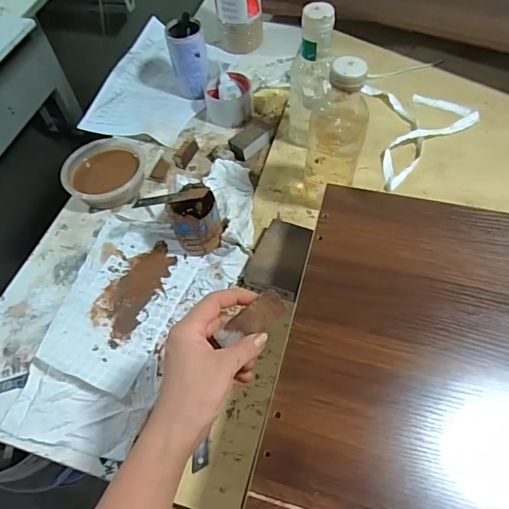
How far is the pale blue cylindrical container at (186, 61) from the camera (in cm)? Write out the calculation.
Opposite edges: (182, 14), (201, 98)
True span ≈ 15.4 cm
Span in the image = √((201 - 182)² + (98 - 14)²) = 86 px
Focal length ≈ 430 px
Depth = focal length · true span / span in the image = 430 · 15.4 / 86 = 77.0 cm
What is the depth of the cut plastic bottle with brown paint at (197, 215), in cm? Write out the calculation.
Opposite edges: (183, 187), (209, 253)
True span ≈ 9.8 cm
Span in the image = √((209 - 183)² + (253 - 187)²) = 71 px
Depth = focal length · true span / span in the image = 430 · 9.8 / 71 = 59.4 cm
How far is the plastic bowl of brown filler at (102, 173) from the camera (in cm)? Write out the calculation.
Opposite edges: (60, 173), (144, 173)
True span ≈ 13.5 cm
Span in the image = 144 - 60 = 84 px
Depth = focal length · true span / span in the image = 430 · 13.5 / 84 = 69.1 cm
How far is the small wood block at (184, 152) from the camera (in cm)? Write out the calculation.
Opposite edges: (194, 139), (176, 166)
True span ≈ 5.4 cm
Span in the image = √((194 - 176)² + (166 - 139)²) = 32 px
Depth = focal length · true span / span in the image = 430 · 5.4 / 32 = 72.6 cm
